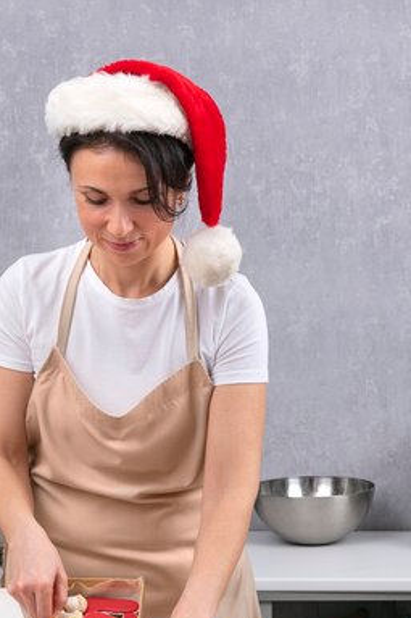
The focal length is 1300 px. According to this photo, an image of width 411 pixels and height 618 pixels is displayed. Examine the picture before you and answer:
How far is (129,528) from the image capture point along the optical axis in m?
2.04

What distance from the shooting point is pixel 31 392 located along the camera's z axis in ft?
6.53

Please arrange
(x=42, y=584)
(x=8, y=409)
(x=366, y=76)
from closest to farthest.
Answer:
(x=42, y=584) < (x=8, y=409) < (x=366, y=76)

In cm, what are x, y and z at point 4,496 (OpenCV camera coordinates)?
(-29, 27, 187)

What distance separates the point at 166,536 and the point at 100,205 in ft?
1.88

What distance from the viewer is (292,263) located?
3.28 metres

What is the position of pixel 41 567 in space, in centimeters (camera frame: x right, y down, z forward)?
(-21, 33, 165)

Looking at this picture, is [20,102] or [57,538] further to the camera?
[20,102]

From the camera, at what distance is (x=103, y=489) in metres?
2.03

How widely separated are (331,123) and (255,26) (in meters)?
0.31

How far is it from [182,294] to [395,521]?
4.92 ft

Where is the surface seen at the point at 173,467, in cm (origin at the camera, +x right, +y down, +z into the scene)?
(-5, 25, 203)

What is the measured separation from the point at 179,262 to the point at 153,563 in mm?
479

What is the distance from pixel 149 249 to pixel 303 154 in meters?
1.51

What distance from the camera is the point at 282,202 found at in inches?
129

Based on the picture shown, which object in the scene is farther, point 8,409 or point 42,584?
point 8,409

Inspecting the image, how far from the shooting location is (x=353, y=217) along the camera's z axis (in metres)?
3.27

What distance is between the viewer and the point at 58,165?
330 centimetres

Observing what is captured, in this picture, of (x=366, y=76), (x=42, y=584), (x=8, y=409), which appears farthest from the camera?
(x=366, y=76)

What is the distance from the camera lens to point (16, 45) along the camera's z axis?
3.28 meters

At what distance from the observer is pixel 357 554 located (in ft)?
9.82

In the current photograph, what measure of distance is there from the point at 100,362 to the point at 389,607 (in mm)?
1335

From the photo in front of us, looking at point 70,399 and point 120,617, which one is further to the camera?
point 70,399
